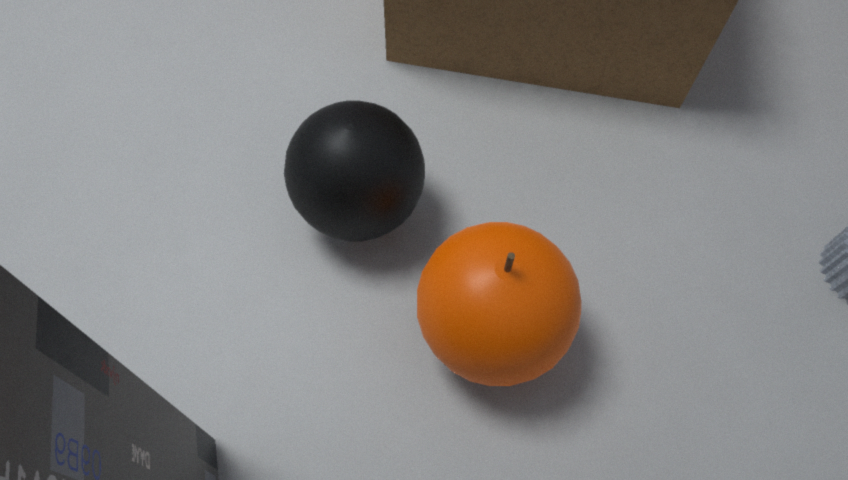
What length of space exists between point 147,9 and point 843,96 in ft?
1.252

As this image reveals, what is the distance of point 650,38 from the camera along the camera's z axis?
29.9 centimetres

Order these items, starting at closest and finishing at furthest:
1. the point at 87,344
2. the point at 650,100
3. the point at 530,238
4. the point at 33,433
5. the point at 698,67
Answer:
the point at 33,433, the point at 87,344, the point at 530,238, the point at 698,67, the point at 650,100

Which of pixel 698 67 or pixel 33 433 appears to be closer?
pixel 33 433

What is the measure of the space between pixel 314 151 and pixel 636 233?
0.152 meters

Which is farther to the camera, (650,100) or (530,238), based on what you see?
(650,100)

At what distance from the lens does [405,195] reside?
25.9 cm

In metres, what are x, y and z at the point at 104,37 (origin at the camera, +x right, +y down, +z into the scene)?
(-0.175, -0.111, 0.352)

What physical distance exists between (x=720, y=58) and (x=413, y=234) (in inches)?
7.91

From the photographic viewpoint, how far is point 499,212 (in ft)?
0.990

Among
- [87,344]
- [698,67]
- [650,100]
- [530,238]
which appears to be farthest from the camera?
[650,100]

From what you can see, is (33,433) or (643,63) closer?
(33,433)

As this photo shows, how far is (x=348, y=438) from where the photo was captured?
9.85 inches

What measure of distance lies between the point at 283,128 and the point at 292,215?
52 millimetres

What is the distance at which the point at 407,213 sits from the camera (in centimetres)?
26.8

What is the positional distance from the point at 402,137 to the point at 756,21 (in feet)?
0.790

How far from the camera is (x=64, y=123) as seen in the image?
323 millimetres

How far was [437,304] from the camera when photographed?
227mm

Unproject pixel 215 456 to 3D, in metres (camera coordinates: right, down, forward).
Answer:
(-0.079, 0.082, 0.243)

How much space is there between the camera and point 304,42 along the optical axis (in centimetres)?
35.3

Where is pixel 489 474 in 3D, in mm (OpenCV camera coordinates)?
(25, 89, 245)

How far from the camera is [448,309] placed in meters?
0.224

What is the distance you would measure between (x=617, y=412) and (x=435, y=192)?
0.414ft
